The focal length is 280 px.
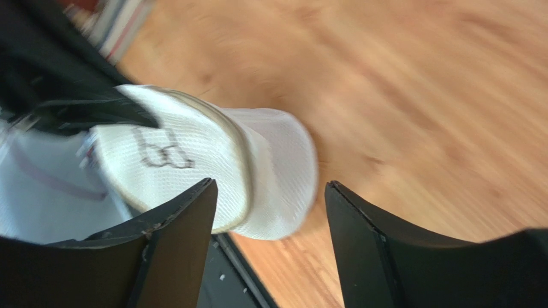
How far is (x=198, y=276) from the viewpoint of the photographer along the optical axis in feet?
0.383

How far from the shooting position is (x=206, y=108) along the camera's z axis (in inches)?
7.16

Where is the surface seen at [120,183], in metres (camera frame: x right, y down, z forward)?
(-0.147, 0.030, 0.267)

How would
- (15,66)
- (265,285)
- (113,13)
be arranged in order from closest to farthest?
(15,66)
(265,285)
(113,13)

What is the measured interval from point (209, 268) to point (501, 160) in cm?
36.1

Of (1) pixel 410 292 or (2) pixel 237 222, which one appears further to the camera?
(2) pixel 237 222

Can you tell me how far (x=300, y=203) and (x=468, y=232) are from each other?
0.531 ft

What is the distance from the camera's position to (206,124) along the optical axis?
18.4 centimetres

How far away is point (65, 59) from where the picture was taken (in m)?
0.174

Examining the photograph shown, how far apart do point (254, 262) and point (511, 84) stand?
333 millimetres

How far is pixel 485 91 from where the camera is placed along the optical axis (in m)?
0.255

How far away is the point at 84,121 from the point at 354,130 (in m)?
0.256

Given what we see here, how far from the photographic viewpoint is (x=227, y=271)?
372mm

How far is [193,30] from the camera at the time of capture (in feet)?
1.404

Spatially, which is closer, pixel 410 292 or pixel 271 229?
pixel 410 292

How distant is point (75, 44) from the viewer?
0.180m

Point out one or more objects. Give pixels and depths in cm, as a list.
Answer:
- laundry bag (186, 151): 21.7 cm

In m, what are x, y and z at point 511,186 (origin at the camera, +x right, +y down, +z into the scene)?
(0.214, 0.030, 0.242)
